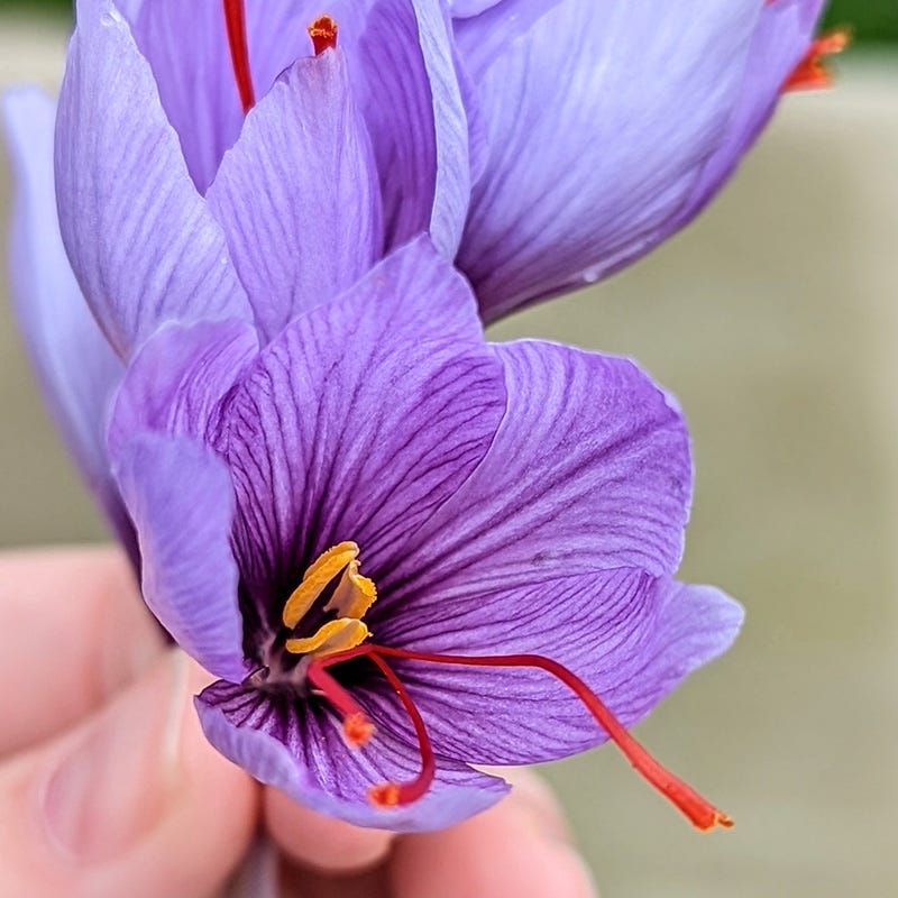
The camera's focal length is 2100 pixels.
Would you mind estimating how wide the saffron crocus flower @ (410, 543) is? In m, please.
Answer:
Around 0.039m across.
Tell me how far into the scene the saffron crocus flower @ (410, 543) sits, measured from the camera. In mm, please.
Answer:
The depth is 137mm.
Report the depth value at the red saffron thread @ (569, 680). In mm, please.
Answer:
128mm or so.
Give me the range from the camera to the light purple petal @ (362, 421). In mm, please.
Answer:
It's about 127mm away.
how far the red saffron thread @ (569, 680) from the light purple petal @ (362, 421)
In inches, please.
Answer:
Estimated: 0.8in.
